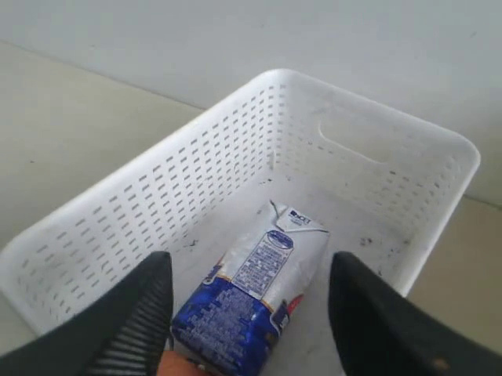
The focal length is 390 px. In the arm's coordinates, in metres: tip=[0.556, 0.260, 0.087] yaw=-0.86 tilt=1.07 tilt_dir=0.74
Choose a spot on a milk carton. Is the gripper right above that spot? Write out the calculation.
Milk carton: pixel (251, 294)
Where the gripper would land: (257, 356)
Offset right in the picture ≈ -0.003 m
Offset up in the picture ≈ 0.027 m
Picture right, in the arm's axes = (cos(yaw), sin(yaw)) = (cos(-0.86), sin(-0.86)) = (0.652, -0.758)
Picture up, in the arm's axes = (-sin(yaw), cos(yaw)) = (0.758, 0.652)
Move = offset right × picture right + offset up × picture up = -0.003 × (0.652, -0.758) + 0.027 × (0.758, 0.652) = (0.019, 0.020) m
Target = tip + move = (0.556, 0.260) + (0.019, 0.020) = (0.575, 0.280) m
Distance to move = √(0.019² + 0.020²) = 0.028 m
Lined up (within 0.02 m)? 0.028 ≥ 0.02, so no
